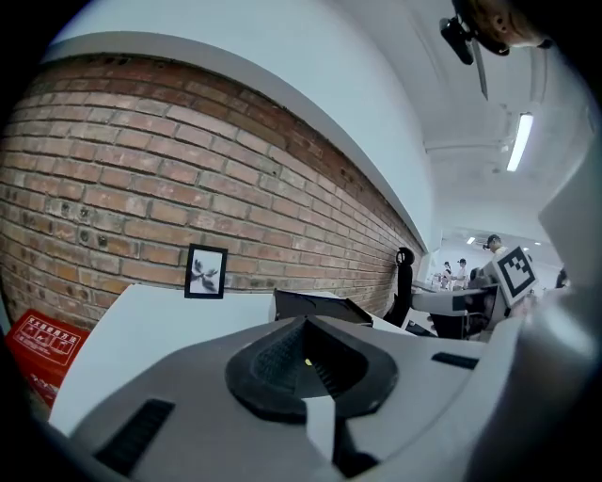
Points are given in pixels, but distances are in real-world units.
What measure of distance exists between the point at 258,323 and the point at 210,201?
1.208 ft

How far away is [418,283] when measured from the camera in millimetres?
1971

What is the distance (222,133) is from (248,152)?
10.4 cm

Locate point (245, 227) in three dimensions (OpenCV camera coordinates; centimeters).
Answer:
(-18.2, -4.9, 43.9)

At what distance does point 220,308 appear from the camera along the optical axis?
1.106ft

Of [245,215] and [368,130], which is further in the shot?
[368,130]

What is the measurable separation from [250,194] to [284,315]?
37.0 centimetres

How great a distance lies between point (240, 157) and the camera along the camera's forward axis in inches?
15.37

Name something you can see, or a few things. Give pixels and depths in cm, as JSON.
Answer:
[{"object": "box", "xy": [316, 304], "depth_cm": 36.4}]

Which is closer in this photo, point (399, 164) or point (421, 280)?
point (399, 164)

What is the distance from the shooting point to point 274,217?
494 millimetres

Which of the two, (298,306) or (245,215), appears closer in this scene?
(298,306)

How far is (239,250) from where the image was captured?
43.6 centimetres

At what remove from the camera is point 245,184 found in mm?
417

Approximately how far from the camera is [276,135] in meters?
0.442

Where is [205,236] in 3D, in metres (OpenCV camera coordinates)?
(-0.284, -0.017, 0.369)

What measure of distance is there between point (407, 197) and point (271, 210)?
1114 millimetres

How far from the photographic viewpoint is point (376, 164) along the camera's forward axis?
2.006ft
